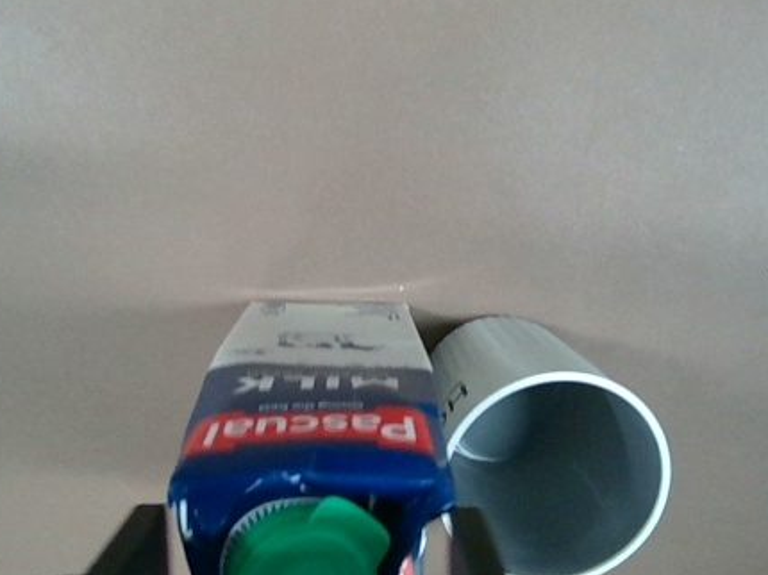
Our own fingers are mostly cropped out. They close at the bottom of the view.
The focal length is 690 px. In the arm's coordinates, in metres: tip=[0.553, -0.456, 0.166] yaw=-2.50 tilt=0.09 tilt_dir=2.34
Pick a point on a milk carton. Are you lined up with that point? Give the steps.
Milk carton: pixel (308, 491)
Where the gripper would land: (306, 563)
Error right in the picture ≈ 0.002 m
Error up in the picture ≈ 0.025 m
Picture right, in the arm's axes = (cos(yaw), sin(yaw)) = (cos(-2.50), sin(-2.50)) = (-0.801, -0.598)
Picture up, in the arm's axes = (-sin(yaw), cos(yaw)) = (0.598, -0.801)
Move = error right * picture right + error up * picture up = 0.002 * (-0.801, -0.598) + 0.025 * (0.598, -0.801) = (0.013, -0.021) m
Goal = tip + move = (0.553, -0.456) + (0.013, -0.021) = (0.566, -0.477) m
Length of the move = sqrt(0.013^2 + (-0.021)^2) = 0.025 m
Lined up (within 0.02 m)? 0.025 >= 0.02, so no
